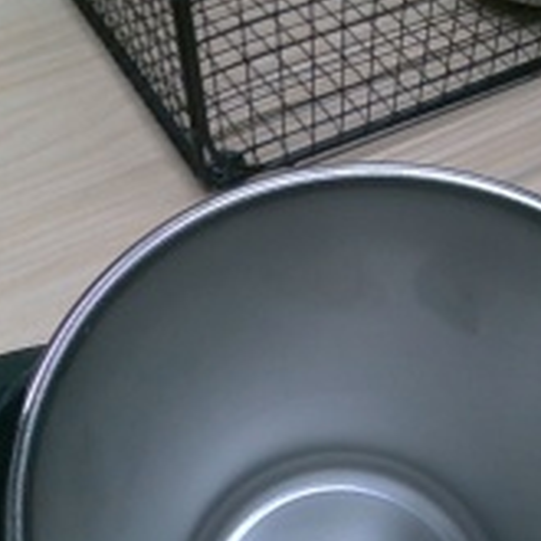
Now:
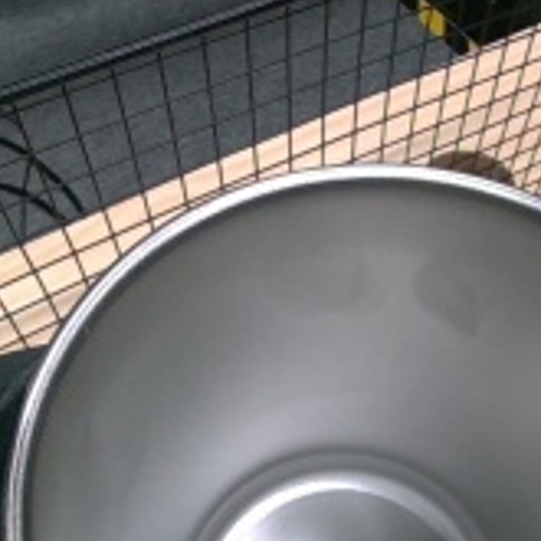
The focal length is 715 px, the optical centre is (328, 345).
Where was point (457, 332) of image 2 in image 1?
moved
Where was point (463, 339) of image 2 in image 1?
moved
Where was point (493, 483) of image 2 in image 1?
moved
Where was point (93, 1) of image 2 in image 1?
out of view
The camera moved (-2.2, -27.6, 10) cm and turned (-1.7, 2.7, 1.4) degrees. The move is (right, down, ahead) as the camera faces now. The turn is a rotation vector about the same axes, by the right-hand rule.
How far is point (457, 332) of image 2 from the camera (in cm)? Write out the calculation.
Same point in image 1: it moved, so can't triangulate
Depth ≈ 10.0 cm
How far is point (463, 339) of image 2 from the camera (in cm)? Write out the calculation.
Same point in image 1: it moved, so can't triangulate
Depth ≈ 10.0 cm
